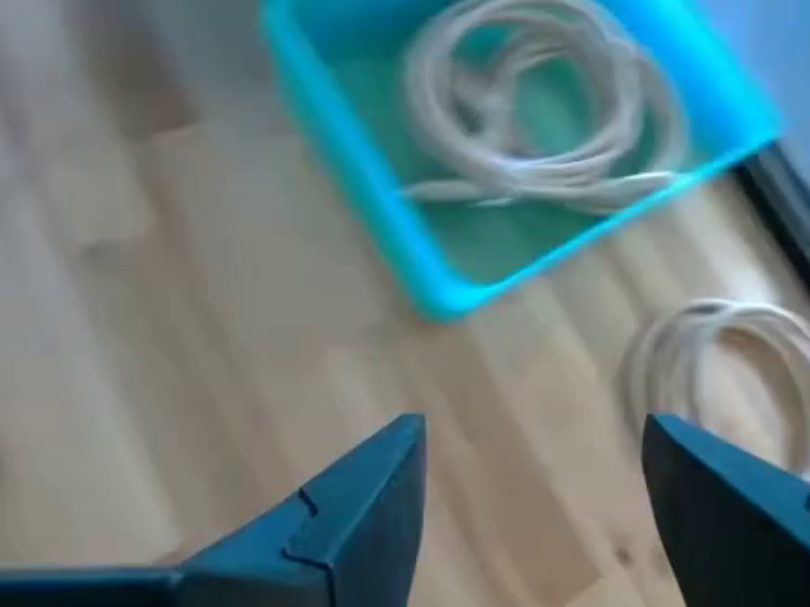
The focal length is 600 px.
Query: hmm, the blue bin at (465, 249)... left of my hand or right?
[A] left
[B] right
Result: A
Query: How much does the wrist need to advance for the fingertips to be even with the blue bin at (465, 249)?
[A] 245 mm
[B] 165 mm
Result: A
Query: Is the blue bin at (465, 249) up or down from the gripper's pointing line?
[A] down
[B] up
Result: A
